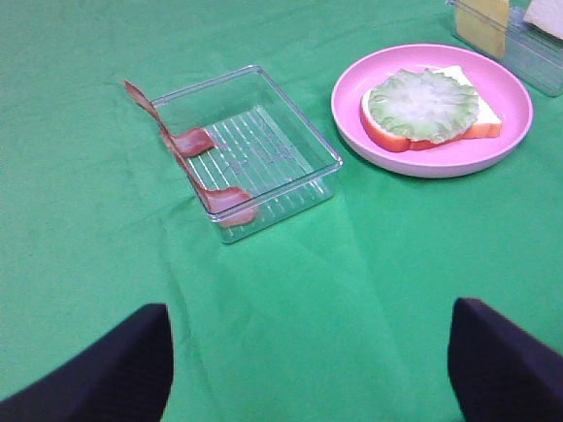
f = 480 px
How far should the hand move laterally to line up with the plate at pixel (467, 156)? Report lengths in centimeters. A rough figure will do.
17 centimeters right
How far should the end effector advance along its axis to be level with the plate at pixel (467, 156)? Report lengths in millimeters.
Approximately 380 millimeters
